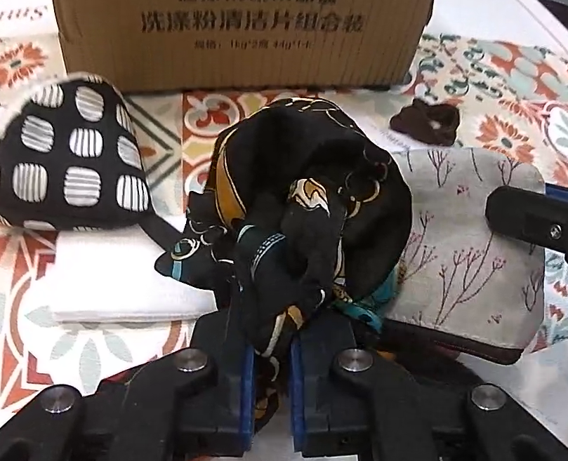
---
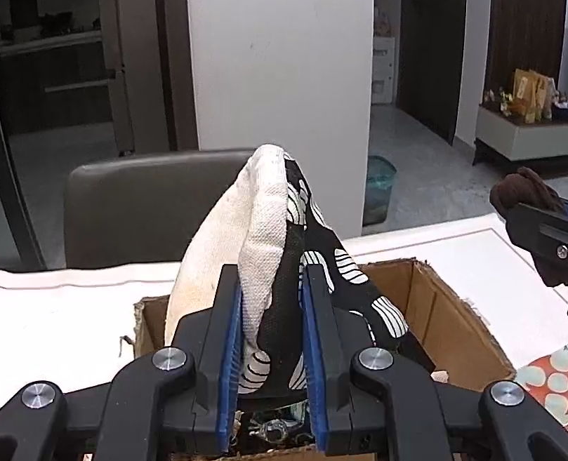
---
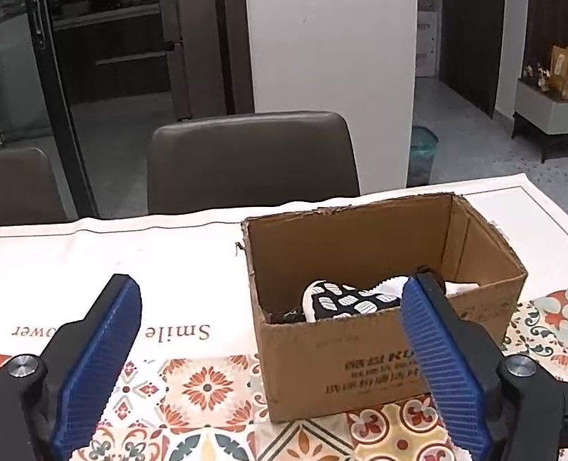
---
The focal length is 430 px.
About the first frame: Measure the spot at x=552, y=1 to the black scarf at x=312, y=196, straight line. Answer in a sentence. The real-world distance between the spot at x=552, y=1 and the black scarf at x=312, y=196 is approximately 266.4 cm.
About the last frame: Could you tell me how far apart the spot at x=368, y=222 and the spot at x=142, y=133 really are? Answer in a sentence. As the crow flies, the spot at x=368, y=222 to the spot at x=142, y=133 is 255.2 cm.
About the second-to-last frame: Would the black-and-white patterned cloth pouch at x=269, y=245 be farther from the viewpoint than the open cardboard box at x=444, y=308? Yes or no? no
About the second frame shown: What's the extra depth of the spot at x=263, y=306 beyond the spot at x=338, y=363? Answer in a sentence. The difference in camera distance, the spot at x=263, y=306 minus the spot at x=338, y=363, is 3.2 cm.
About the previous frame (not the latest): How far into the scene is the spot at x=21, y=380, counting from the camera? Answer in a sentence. The spot at x=21, y=380 has a depth from the camera of 40.2 cm.
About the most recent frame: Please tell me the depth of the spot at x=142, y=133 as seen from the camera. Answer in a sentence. The spot at x=142, y=133 lies at roughly 269.8 cm from the camera.
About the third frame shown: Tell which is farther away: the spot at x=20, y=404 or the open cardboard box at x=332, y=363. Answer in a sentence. Checking the spot at x=20, y=404 against the open cardboard box at x=332, y=363, the farther from the camera turns out to be the open cardboard box at x=332, y=363.
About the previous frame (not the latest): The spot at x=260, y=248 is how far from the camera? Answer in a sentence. The z-distance from the camera to the spot at x=260, y=248 is 11.5 cm.
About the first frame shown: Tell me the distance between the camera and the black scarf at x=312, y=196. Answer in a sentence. From where the picture was taken, the black scarf at x=312, y=196 is about 10.6 cm away.
